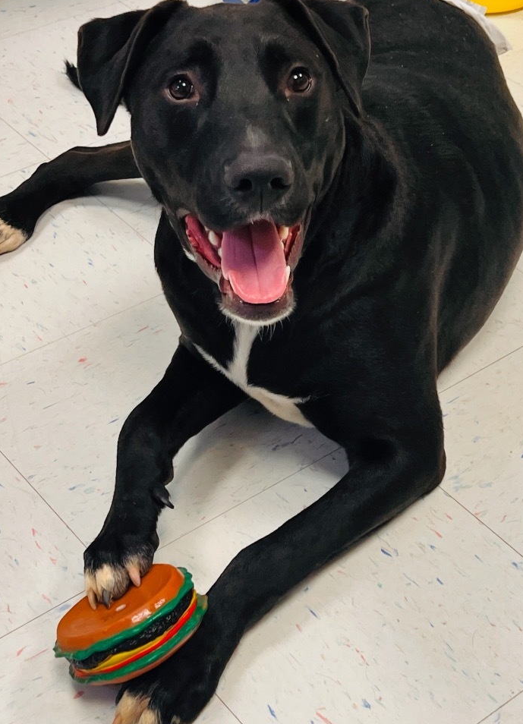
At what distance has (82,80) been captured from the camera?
5.45 ft

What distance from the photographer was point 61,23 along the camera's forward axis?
3.38 metres

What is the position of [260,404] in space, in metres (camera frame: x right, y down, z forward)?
(0.00, 0.09, 2.09)

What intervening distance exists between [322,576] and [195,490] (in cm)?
32

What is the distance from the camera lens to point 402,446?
173 cm

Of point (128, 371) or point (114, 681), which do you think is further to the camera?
point (128, 371)

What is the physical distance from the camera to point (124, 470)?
5.88ft

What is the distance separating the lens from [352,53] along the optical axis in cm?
163

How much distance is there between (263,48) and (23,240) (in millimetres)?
1191

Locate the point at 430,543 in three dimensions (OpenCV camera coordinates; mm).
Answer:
(312, 336, 1809)

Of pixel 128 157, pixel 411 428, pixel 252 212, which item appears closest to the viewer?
pixel 252 212

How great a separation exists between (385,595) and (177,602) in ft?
1.32

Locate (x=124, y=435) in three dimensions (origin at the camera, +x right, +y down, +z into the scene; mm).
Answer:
(-258, 140, 1850)

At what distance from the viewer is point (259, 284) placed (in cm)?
157

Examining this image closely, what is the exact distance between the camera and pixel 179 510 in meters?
1.87

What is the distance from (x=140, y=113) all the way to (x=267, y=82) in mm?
229

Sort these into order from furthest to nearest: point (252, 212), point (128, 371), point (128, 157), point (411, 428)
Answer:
point (128, 157) > point (128, 371) > point (411, 428) > point (252, 212)

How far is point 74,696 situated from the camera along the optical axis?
1.59m

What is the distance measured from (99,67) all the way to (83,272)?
0.88m

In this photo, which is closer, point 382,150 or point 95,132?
point 382,150

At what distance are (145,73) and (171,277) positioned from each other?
39cm

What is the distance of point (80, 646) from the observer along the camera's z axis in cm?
150

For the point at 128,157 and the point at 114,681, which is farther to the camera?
the point at 128,157
